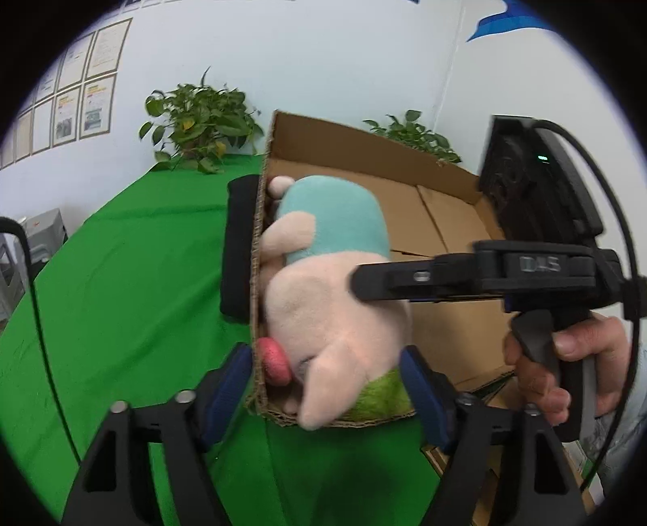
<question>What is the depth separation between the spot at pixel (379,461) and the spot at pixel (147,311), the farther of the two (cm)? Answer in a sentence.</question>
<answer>Measured from the camera, the spot at pixel (147,311) sits behind the spot at pixel (379,461) by 5.5 cm.</answer>
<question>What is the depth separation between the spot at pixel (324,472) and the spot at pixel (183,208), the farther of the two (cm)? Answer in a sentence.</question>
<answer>Relative to the camera, the spot at pixel (183,208) is deeper than the spot at pixel (324,472) by 25.9 cm.</answer>
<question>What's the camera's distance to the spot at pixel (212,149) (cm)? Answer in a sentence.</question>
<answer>The estimated depth of the spot at pixel (212,149) from the camera is 66.4 cm.</answer>
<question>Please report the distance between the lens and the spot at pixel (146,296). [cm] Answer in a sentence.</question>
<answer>The spot at pixel (146,296) has a depth from the camera of 21.6 cm.</answer>
